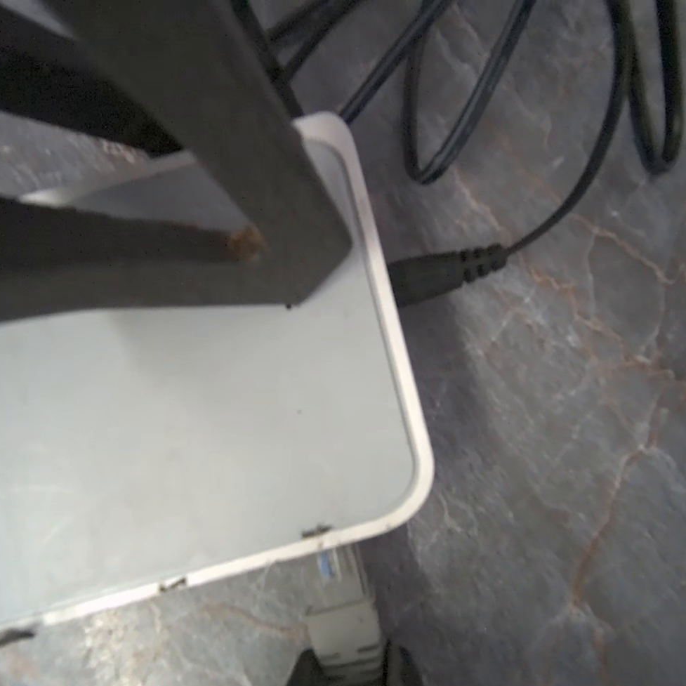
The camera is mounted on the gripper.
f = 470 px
**Question:** Camera's view: is leftward or rightward the way to push the grey plug at pixel [343, 621] so it ends up touching the white switch at pixel [106, 451]? Return JSON.
**Answer:** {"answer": "leftward"}

**Question:** Measured horizontally, which side edge of the photo is a shorter distance from the white switch at pixel [106, 451]: right or left? Return JSON.
**Answer:** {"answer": "left"}

